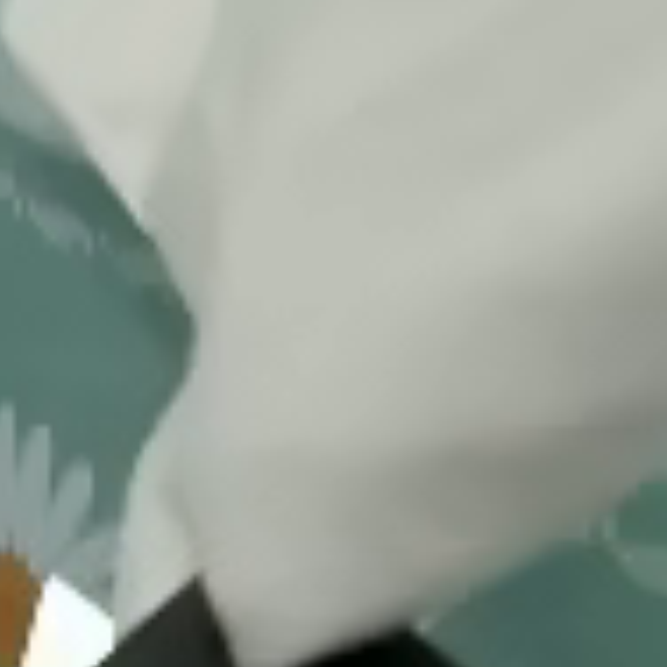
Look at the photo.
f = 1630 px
| true distance the spot at column 31, row 379 to the spot at column 60, row 280 | 0.034 m. |
| distance from camera to the spot at column 39, row 635 | 0.492 m. |
| the spot at column 493, row 606-the spot at column 81, row 280 closer to camera | The spot at column 493, row 606. |
| the spot at column 166, row 294 depth (from camera) | 0.441 m. |
